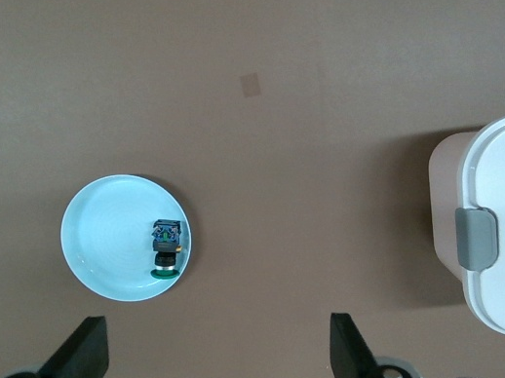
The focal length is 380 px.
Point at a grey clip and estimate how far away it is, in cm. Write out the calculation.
Location: (477, 238)
Edge pixels: (475, 209), (479, 272)
Span in the image = sqrt((479 - 475)^2 + (272 - 209)^2) = 63 px
Actual span: about 6.6 cm
Distance = focal length * actual span / span in the image = 380 * 6.6 / 63 = 39.8 cm
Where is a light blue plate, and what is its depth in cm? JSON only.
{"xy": [110, 233], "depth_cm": 54.8}
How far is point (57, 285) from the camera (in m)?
0.564
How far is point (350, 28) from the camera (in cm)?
50.2
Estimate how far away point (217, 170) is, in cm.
53.3
